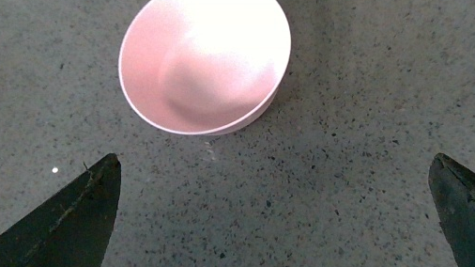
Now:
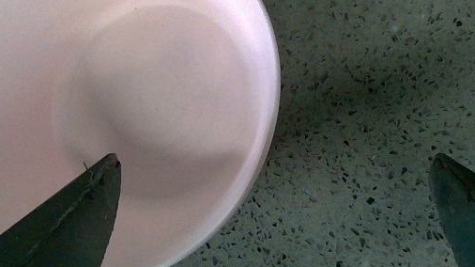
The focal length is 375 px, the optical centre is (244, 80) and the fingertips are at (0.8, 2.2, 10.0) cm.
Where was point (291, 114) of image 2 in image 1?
[294, 87]
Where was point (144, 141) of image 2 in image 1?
[207, 95]
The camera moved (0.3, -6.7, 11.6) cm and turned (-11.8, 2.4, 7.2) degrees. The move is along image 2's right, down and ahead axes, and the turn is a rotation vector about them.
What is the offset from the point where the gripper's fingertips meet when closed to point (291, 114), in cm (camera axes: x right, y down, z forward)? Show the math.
Match in image 1: (294, 87)
Lens distortion: small
Without the rotation = (294, 87) rotated by (11.8, -2.4, -7.2) degrees = (274, 4)
Disparity in y = 4 - 114 = -110 px
Pixels from centre = 4 - 80 = -76 px
Depth = (focal length × move down - pixels from centre × move ahead) / disparity = (375 × (-6.7) - (-76) × 11.6) / (-110) = (-2512.5 - (-881.6)) / (-110) = -1630.9 / (-110) = 14.8 cm
Right of the camera = (x - centre x) × depth / focal length = (291 - 244) × 14.8 / 375 = 1.9 cm
Down from the camera = (y - centre y) × depth / focal length = (114 - 80) × 14.8 / 375 = 1.3 cm
Offset = (right, down, depth) - fingertips = (1.9, 1.3, 14.8) - (0.8, 2.2, 10.0) = (1.1, -0.9, 4.8) cm
Between the fingers? no
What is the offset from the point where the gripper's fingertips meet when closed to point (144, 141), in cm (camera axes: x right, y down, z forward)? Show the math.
Match in image 1: (207, 95)
Lens distortion: small
Without the rotation = (207, 95) rotated by (11.8, -2.4, -7.2) degrees = (188, 23)
Disparity in y = 23 - 141 = -118 px
Pixels from centre = 23 - 80 = -57 px
Depth = (focal length × move down - pixels from centre × move ahead) / disparity = (375 × (-6.7) - (-57) × 11.6) / (-118) = (-2512.5 - (-661.2)) / (-118) = -1851.3 / (-118) = 15.7 cm
Right of the camera = (x - centre x) × depth / focal length = (144 - 244) × 15.7 / 375 = -4.2 cm
Down from the camera = (y - centre y) × depth / focal length = (141 - 80) × 15.7 / 375 = 2.6 cm
Offset = (right, down, depth) - fingertips = (-4.2, 2.6, 15.7) - (0.8, 2.2, 10.0) = (-5.0, 0.4, 5.7) cm
Between the fingers? no
